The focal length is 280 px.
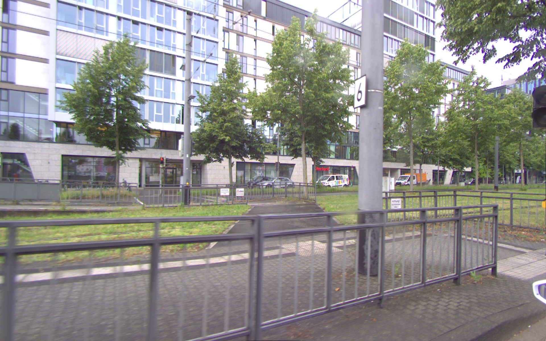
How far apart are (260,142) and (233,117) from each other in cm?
357

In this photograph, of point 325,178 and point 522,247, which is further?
point 325,178

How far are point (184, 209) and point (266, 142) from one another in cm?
1810

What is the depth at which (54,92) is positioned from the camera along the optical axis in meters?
29.1

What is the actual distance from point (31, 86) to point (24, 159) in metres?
7.72

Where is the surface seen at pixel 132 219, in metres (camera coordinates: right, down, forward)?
(-3.97, 1.26, 7.82)

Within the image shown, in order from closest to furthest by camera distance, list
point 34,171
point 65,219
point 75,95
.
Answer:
point 65,219 → point 75,95 → point 34,171

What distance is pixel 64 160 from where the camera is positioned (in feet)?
103

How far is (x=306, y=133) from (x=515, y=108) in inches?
1075

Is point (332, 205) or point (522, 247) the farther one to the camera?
point (332, 205)

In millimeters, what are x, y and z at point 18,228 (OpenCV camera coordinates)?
(-6010, 1251, 6563)

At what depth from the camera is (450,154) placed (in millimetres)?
45286

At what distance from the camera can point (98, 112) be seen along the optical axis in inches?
872

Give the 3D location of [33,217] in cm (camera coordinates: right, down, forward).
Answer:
(-714, 127, 829)

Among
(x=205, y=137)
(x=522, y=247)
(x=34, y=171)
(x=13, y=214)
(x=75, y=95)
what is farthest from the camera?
(x=34, y=171)

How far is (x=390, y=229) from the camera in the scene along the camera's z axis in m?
6.81

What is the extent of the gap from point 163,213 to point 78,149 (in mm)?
29716

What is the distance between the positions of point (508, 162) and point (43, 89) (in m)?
74.5

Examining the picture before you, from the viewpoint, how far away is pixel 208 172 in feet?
129

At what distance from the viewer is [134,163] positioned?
34.8 m

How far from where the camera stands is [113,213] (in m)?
8.98

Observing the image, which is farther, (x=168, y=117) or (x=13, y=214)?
(x=168, y=117)

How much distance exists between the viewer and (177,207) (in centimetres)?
1059
